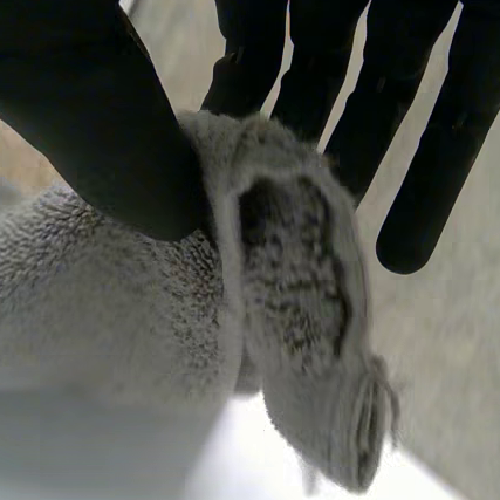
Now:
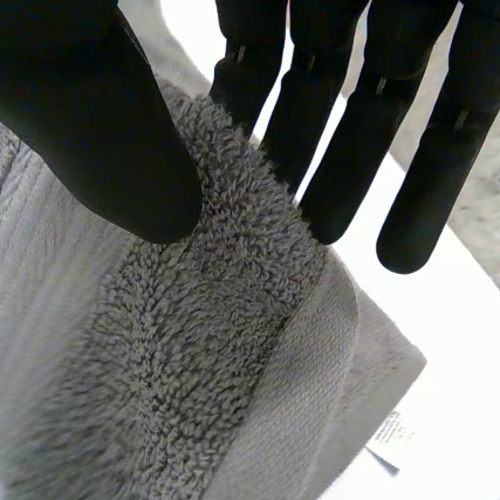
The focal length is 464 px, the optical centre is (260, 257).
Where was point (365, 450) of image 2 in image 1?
out of view
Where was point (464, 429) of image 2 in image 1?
out of view
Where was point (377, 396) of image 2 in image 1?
out of view
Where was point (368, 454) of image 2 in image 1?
out of view
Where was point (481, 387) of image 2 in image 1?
out of view
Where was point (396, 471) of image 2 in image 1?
out of view
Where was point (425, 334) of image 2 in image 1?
out of view
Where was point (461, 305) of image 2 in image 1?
out of view
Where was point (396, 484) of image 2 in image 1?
out of view
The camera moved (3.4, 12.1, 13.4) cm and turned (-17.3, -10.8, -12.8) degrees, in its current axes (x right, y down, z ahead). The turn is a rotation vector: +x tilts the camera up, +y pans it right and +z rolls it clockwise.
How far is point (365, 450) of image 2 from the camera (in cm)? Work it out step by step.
In image 1: out of view, so can't triangulate
Depth by eye ≈ 23.6 cm
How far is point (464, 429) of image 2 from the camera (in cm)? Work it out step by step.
In image 1: out of view, so can't triangulate
Depth by eye ≈ 29.9 cm
